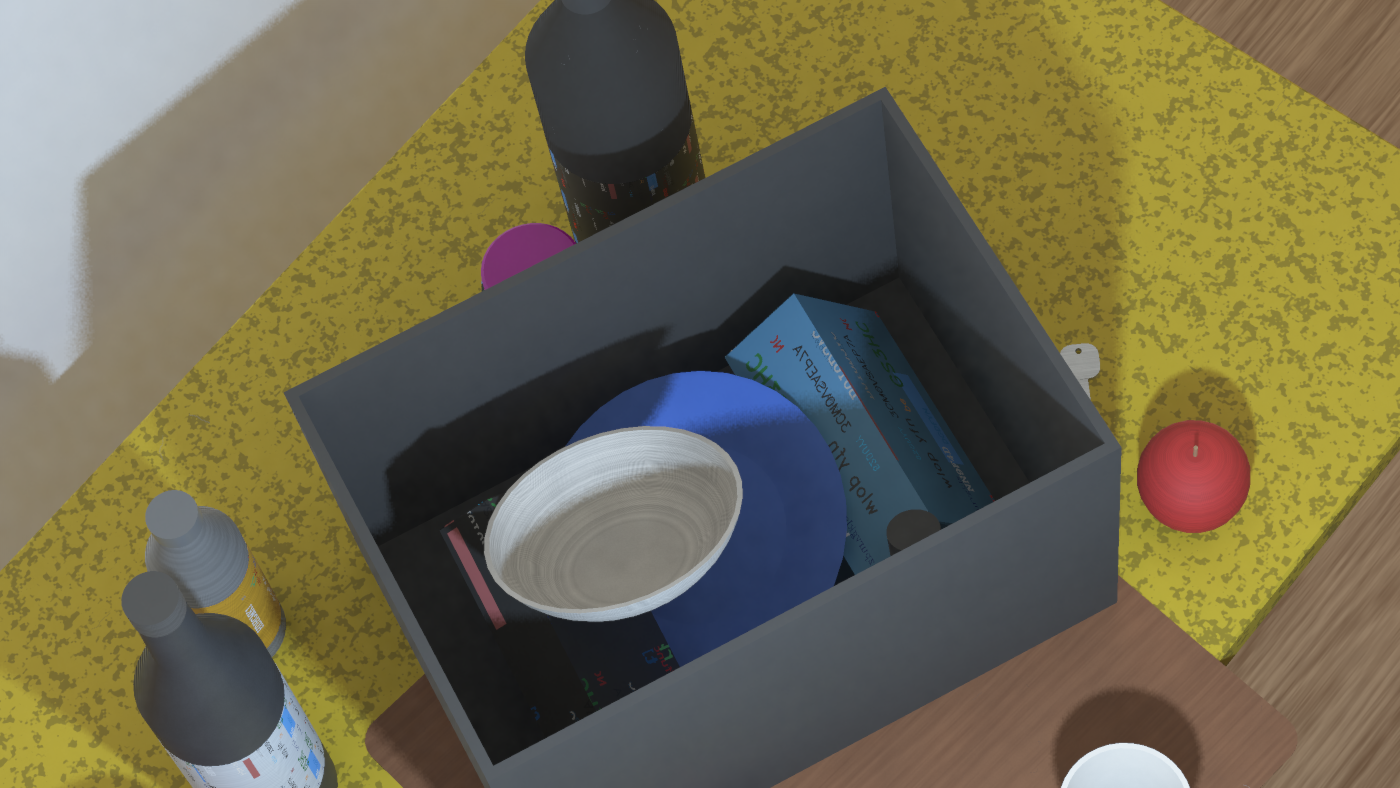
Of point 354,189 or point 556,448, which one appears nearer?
point 556,448

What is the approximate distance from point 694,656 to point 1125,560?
0.876ft

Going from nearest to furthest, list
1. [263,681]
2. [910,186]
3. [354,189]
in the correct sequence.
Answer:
[263,681], [910,186], [354,189]

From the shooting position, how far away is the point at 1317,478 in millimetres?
2029

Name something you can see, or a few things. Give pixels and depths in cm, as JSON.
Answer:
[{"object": "key", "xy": [1082, 363], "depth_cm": 207.4}]

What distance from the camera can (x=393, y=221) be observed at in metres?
2.169

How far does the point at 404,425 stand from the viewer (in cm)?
195.9

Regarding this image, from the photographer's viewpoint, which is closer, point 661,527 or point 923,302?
point 661,527

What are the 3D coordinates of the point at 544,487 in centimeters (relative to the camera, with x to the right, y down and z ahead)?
(-8.7, 5.3, 190.7)

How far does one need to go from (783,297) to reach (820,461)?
0.136 m

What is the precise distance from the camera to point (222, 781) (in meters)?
1.881

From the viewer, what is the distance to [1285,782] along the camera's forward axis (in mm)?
2877

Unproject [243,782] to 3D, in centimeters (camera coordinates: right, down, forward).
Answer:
(-25.4, 21.6, 188.6)

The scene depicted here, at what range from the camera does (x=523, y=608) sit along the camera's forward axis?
6.197 feet

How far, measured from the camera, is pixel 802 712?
74.93 inches

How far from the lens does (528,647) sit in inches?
74.50

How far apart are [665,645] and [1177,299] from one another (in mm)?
402

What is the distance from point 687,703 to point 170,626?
277 mm
